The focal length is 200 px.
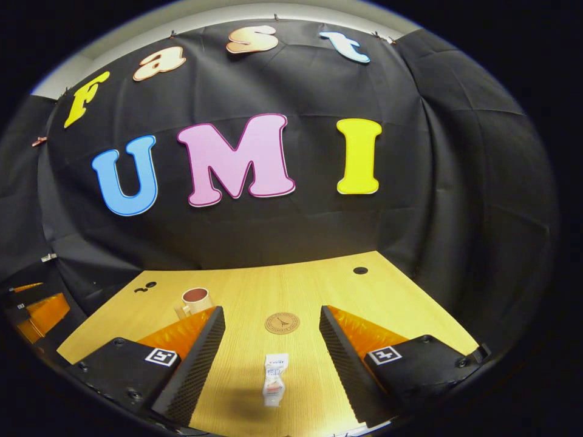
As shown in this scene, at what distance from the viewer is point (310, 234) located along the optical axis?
0.709 m

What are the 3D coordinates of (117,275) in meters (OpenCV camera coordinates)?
(-0.811, 0.306, 0.608)

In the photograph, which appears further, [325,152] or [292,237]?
[292,237]

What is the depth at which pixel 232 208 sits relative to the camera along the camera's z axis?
2.058ft

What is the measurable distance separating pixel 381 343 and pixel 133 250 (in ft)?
3.005

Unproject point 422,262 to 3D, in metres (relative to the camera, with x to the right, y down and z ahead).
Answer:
(0.591, 0.212, 0.710)

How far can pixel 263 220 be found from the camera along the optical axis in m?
0.662

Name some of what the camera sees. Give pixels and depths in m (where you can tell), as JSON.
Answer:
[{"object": "round brown coaster", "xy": [282, 323], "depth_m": 0.432}, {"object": "cup", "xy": [196, 301]}, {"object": "small white toothpaste tube", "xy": [275, 379]}]

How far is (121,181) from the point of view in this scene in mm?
501

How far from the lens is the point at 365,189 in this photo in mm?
668

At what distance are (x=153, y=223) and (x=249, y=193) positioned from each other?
1.283 ft

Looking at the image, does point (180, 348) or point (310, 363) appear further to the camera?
point (310, 363)

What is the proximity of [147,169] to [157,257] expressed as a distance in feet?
1.382

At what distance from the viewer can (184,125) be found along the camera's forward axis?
0.494m

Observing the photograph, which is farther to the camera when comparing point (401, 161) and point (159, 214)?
point (401, 161)

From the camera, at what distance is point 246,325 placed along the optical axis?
42.4cm

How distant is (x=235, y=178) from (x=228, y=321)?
1.579 ft

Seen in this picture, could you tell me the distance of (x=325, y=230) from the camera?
0.711 m
